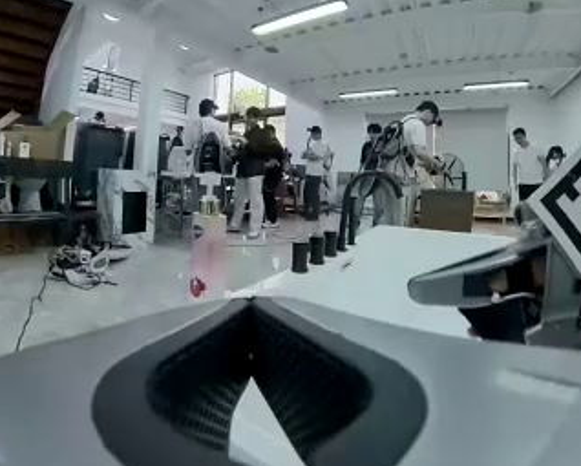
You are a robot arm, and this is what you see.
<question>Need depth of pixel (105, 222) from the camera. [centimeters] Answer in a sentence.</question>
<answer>In camera coordinates, pixel (105, 222) has a depth of 244 centimeters.</answer>
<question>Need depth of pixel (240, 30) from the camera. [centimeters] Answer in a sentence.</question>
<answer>In camera coordinates, pixel (240, 30) has a depth of 320 centimeters.</answer>
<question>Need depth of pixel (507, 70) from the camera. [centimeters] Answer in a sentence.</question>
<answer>In camera coordinates, pixel (507, 70) has a depth of 353 centimeters.</answer>
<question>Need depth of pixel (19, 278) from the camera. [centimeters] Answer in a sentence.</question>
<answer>In camera coordinates, pixel (19, 278) has a depth of 149 centimeters.</answer>
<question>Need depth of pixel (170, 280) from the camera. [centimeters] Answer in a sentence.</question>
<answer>In camera coordinates, pixel (170, 280) has a depth of 205 centimeters.</answer>
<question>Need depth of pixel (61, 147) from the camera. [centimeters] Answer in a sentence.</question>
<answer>In camera coordinates, pixel (61, 147) has a depth of 219 centimeters.</answer>
